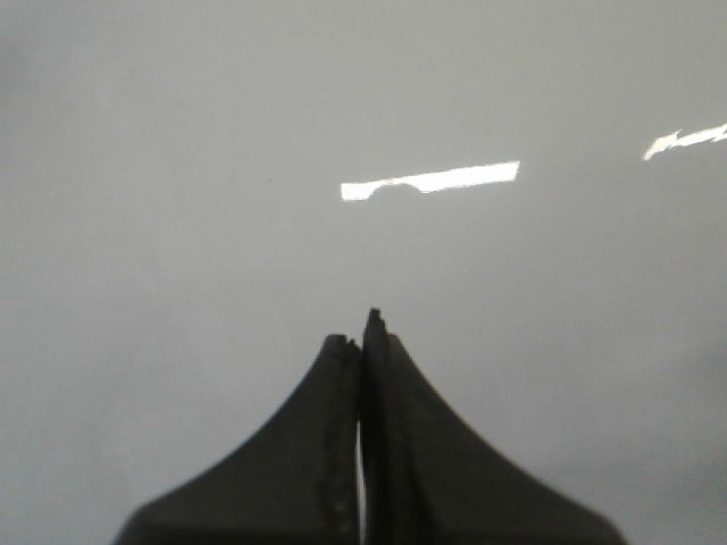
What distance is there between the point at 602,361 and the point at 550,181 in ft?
0.425

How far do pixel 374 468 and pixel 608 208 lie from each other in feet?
1.132

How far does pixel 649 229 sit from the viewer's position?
388 mm

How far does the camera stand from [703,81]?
1.277ft

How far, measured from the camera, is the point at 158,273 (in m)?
0.361

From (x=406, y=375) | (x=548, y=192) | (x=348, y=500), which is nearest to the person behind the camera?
(x=348, y=500)

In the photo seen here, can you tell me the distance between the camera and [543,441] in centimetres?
38.5

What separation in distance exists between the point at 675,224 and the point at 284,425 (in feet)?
1.258

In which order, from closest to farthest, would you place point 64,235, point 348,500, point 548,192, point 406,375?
point 348,500, point 406,375, point 64,235, point 548,192

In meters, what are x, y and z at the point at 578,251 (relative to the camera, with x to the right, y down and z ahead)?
(0.147, 0.003, 0.385)

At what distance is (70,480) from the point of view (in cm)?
35.7

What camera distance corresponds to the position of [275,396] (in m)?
0.369

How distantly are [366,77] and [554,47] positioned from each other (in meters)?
0.131

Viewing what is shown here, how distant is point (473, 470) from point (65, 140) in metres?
0.364

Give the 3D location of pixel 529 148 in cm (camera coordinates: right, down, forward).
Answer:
(11.3, -6.8, 38.2)

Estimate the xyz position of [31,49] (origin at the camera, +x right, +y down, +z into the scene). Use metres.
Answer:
(-0.210, -0.125, 0.354)

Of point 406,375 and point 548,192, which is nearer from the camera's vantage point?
point 406,375

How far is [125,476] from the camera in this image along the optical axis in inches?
14.19

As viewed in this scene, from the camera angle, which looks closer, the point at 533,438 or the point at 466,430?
the point at 466,430

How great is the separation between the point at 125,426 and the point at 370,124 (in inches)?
9.95

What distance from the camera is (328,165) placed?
1.219 ft

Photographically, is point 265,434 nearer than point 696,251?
Yes

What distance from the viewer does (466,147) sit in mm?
379
